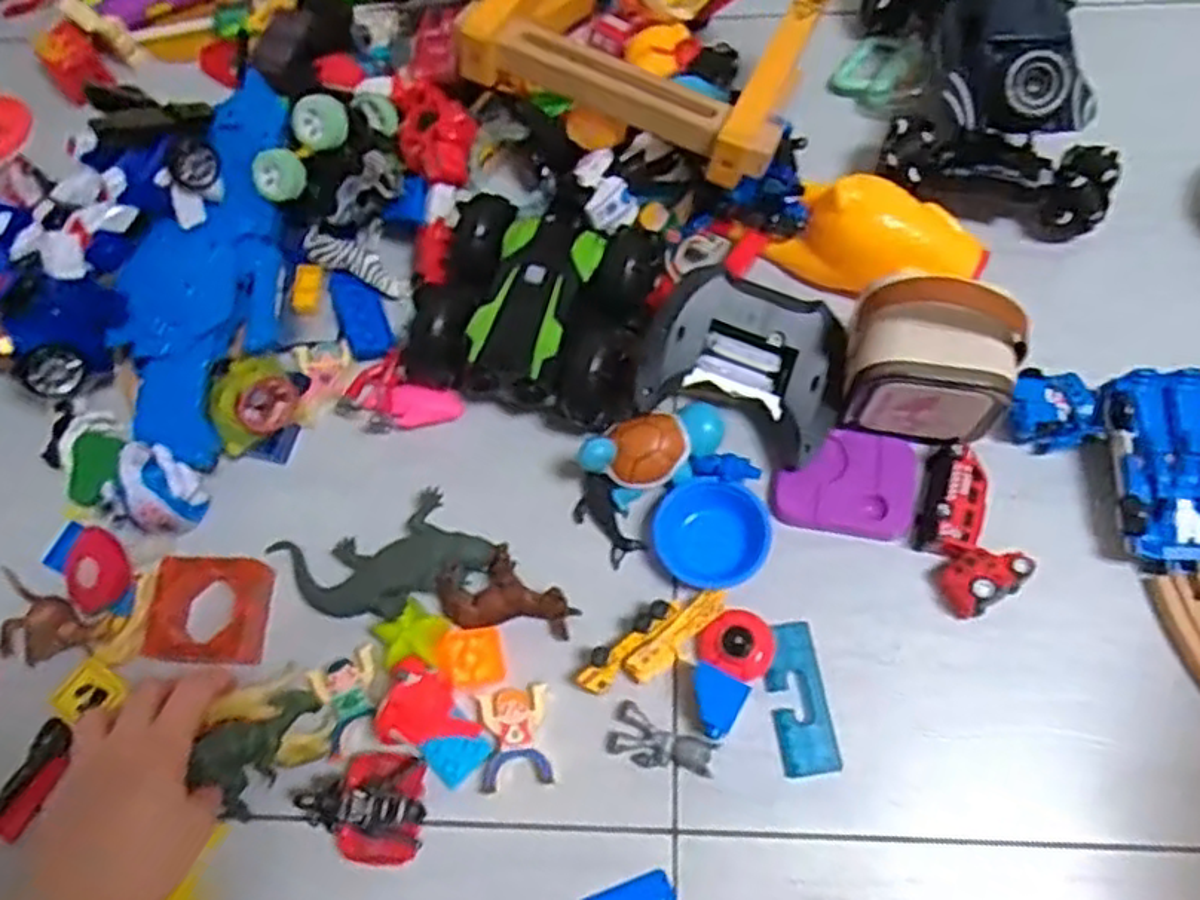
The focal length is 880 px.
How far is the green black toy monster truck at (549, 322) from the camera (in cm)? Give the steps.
Edge pixels: (415, 294), (634, 356)
Actual size ≈ 14.8 cm
Size in the image = √((634 - 415)² + (356 - 294)²) = 228 px
Distance from the camera = focal length × actual size / size in the image = 880 × 14.8 / 228 = 57.1 cm
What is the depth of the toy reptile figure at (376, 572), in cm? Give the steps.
Edge pixels: (311, 608), (496, 543)
Actual size ≈ 11.8 cm
Size in the image = √((496 - 311)² + (608 - 543)²) = 196 px
Distance from the camera = focal length × actual size / size in the image = 880 × 11.8 / 196 = 53.0 cm
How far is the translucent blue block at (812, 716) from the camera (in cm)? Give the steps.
Edge pixels: (779, 623), (816, 776)
Actual size ≈ 8.9 cm
Size in the image = √((816 - 779)² + (776 - 623)²) = 157 px
Distance from the camera = focal length × actual size / size in the image = 880 × 8.9 / 157 = 49.9 cm
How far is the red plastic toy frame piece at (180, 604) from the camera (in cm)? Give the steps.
Edge pixels: (147, 612), (270, 612)
Actual size ≈ 7.4 cm
Size in the image = 270 - 147 = 123 px
Distance from the camera = focal length × actual size / size in the image = 880 × 7.4 / 123 = 52.9 cm
